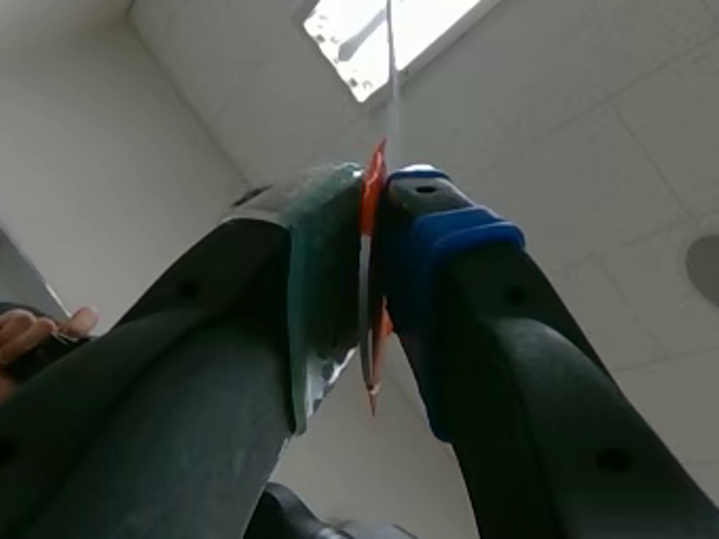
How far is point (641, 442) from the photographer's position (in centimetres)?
6.8

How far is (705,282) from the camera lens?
1591 mm

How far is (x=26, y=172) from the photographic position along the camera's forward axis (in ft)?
7.81

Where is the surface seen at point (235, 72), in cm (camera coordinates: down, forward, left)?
(-55.2, 232.3, 34.4)

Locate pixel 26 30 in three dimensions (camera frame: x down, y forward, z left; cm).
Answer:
(-64.6, 227.1, 89.4)

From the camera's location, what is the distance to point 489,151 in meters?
1.80

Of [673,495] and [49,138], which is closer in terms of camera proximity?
[673,495]

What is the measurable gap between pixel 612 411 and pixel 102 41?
2.68m

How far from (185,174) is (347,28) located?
86.5 cm

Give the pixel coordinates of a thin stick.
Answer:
(390, 28)

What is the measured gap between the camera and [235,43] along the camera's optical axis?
88.31 inches

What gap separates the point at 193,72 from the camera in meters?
2.48

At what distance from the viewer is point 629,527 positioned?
6.1 cm

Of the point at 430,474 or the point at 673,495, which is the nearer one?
the point at 673,495

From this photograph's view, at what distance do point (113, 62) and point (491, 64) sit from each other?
1.36 meters

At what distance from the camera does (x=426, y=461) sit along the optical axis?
2.61 m

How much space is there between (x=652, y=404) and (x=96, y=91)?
1.78m

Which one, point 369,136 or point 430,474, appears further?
point 430,474
